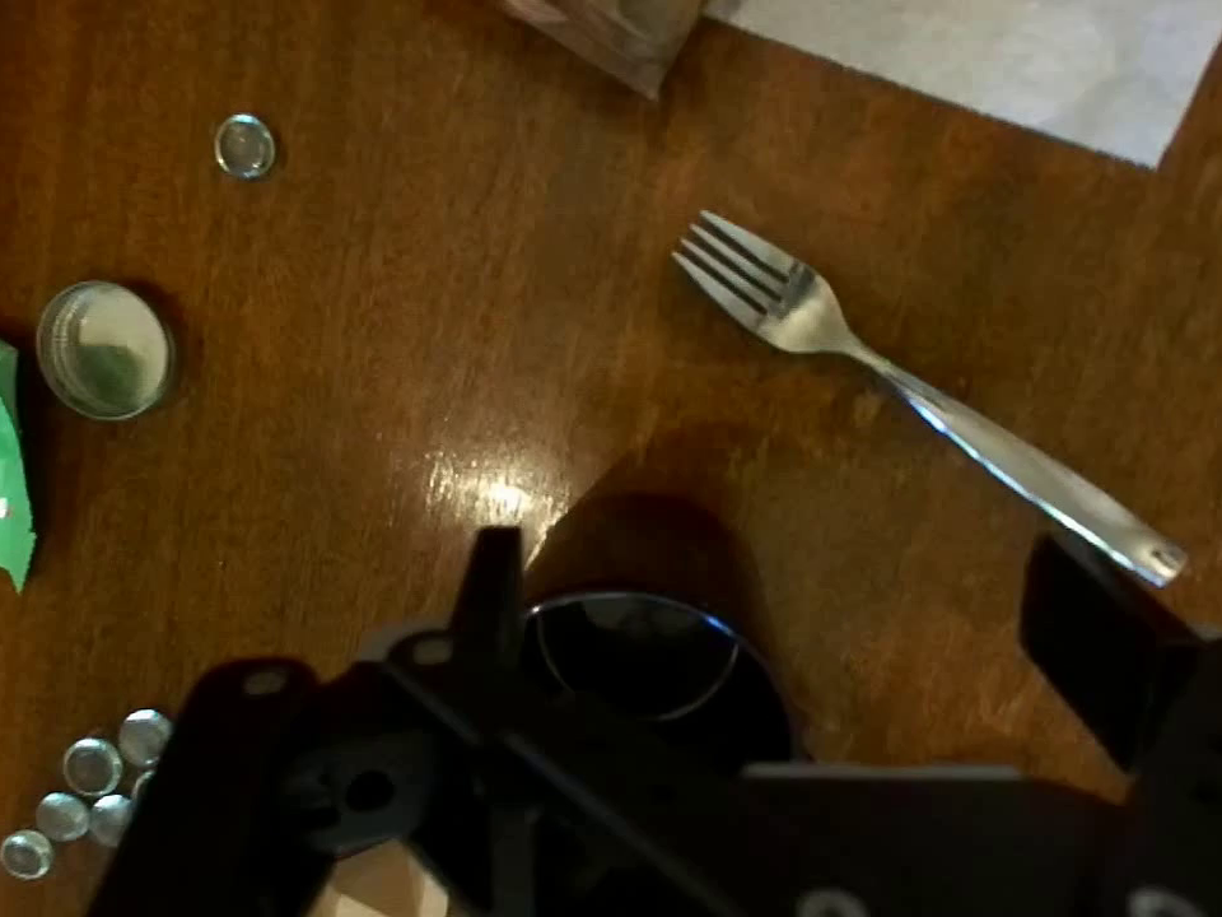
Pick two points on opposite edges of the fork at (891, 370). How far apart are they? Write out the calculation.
True span: about 17.8 cm
Endpoints: (684, 238), (1185, 557)
Apparent span = sqrt((1185 - 684)^2 + (557 - 238)^2) = 594 px
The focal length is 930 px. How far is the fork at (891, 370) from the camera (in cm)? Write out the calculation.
Distance = focal length * true span / apparent span = 930 * 17.8 / 594 = 27.9 cm
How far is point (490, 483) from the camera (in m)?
0.301
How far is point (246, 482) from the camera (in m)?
0.308
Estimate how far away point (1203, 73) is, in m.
0.260
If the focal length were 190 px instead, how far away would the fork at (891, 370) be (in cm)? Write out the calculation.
Distance = focal length * true span / apparent span = 190 * 17.8 / 594 = 5.7 cm
